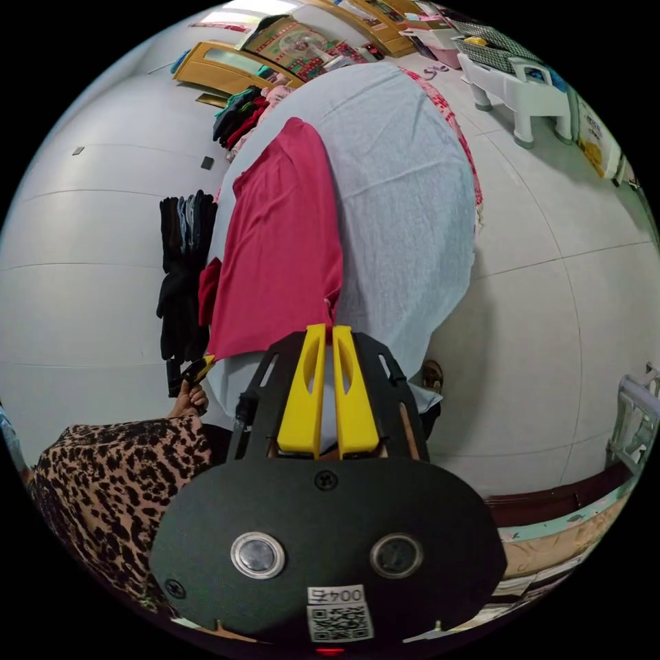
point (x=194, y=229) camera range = 77.9cm
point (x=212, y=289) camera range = 65.7cm
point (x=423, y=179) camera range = 20.5cm
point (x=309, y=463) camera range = 4.9cm
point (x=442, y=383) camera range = 83.5cm
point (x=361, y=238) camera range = 28.3cm
